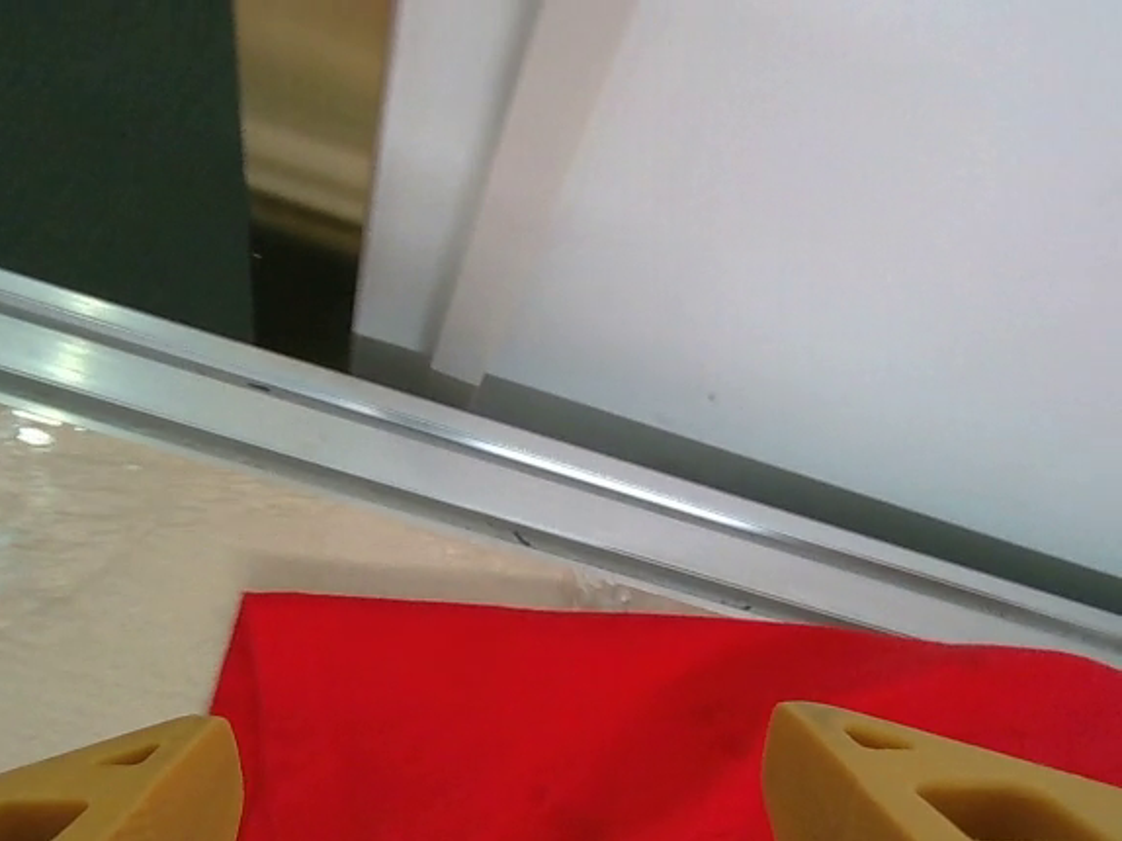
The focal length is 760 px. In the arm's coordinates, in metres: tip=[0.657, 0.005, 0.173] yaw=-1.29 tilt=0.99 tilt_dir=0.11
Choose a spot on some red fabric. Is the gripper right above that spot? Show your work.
Red fabric: pixel (468, 771)
Where the gripper would land: (370, 824)
Offset right in the image ≈ 0.027 m
Offset up in the image ≈ 0.015 m
Image right, in the arm's axes = (cos(yaw), sin(yaw)) = (cos(-1.29), sin(-1.29)) = (0.277, -0.961)
Image up, in the arm's axes = (-sin(yaw), cos(yaw)) = (0.961, 0.277)
Move = offset right × image right + offset up × image up = 0.027 × (0.277, -0.961) + 0.015 × (0.961, 0.277) = (0.022, -0.022) m
New position = tip + move = (0.657, 0.005) + (0.022, -0.022) = (0.679, -0.017) m
Distance to move = √(0.022² + (-0.022)²) = 0.031 m
Lined up (within 0.02 m)? 0.031 ≥ 0.02, so no
